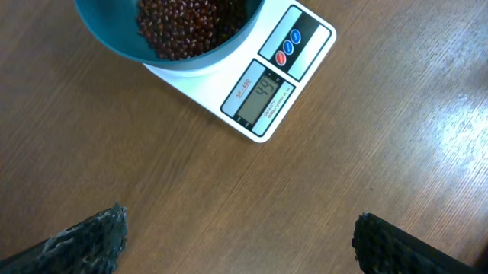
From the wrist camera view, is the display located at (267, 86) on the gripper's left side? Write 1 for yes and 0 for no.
0

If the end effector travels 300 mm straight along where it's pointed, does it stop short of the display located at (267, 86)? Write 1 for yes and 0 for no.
0

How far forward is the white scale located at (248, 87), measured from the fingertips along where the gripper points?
19.4 cm

